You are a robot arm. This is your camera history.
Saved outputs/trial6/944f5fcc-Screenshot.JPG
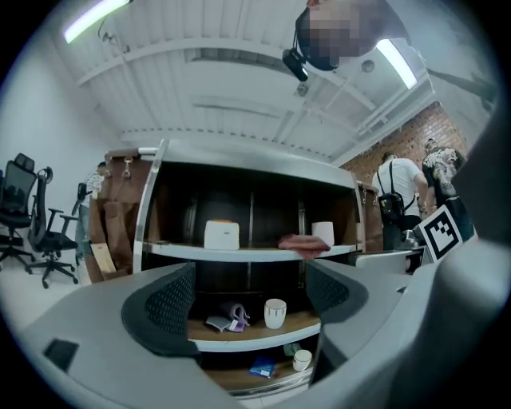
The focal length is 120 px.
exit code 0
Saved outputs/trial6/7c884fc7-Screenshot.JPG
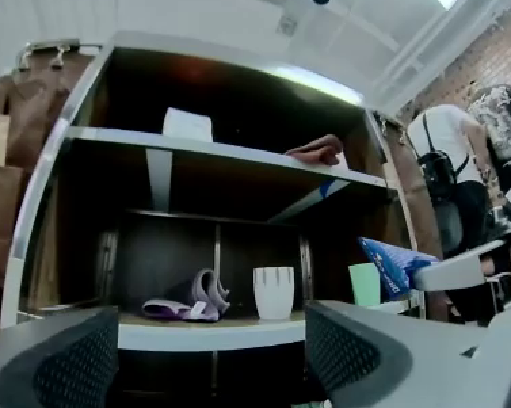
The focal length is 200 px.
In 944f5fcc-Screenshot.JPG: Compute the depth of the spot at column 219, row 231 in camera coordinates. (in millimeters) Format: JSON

{"estimate_mm": 302}

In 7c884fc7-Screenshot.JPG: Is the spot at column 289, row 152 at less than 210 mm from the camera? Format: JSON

{"estimate": false}

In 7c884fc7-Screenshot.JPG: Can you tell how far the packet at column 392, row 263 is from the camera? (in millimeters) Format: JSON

{"estimate_mm": 225}

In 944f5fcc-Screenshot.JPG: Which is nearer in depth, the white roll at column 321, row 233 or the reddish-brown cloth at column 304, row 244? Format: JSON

{"estimate": "reddish-brown cloth"}

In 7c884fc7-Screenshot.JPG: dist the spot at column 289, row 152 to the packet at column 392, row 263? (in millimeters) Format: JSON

{"estimate_mm": 271}

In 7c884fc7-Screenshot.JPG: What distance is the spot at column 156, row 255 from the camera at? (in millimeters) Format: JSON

{"estimate_mm": 603}

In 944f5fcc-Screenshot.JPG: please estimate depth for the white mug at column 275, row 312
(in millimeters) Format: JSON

{"estimate_mm": 308}

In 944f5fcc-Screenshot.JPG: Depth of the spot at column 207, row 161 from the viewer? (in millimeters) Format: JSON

{"estimate_mm": 303}

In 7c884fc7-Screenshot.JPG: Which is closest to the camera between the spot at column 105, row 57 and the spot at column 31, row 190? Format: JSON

{"estimate": "spot at column 31, row 190"}

